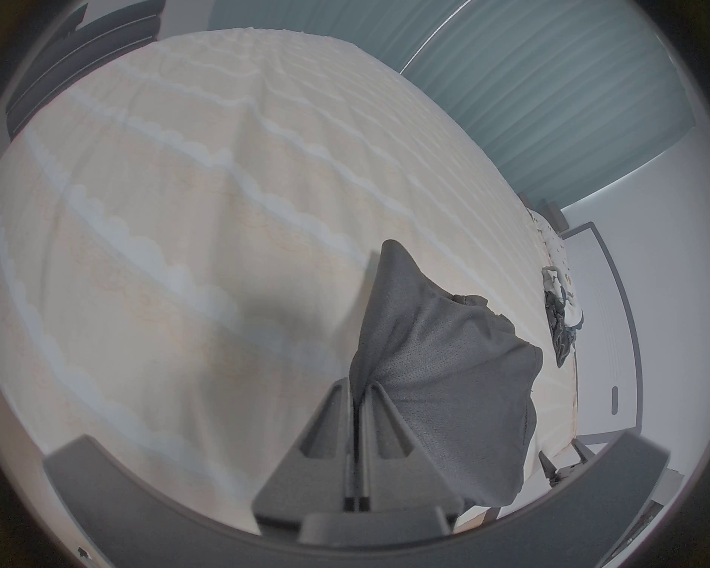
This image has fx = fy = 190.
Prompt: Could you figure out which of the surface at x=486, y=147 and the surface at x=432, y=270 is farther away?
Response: Between the surface at x=486, y=147 and the surface at x=432, y=270, the greater distance from the camera belongs to the surface at x=486, y=147.

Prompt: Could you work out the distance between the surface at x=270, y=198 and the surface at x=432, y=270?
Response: distance from the surface at x=270, y=198 to the surface at x=432, y=270 is roughly 6.0 in

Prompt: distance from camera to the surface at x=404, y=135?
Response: Measured from the camera, the surface at x=404, y=135 is 10.5 in away.

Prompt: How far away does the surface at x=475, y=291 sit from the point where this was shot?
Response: Relative to the camera, the surface at x=475, y=291 sits at a depth of 8.5 in.

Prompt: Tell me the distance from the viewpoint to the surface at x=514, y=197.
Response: From the lens, the surface at x=514, y=197 is about 33.5 in away.

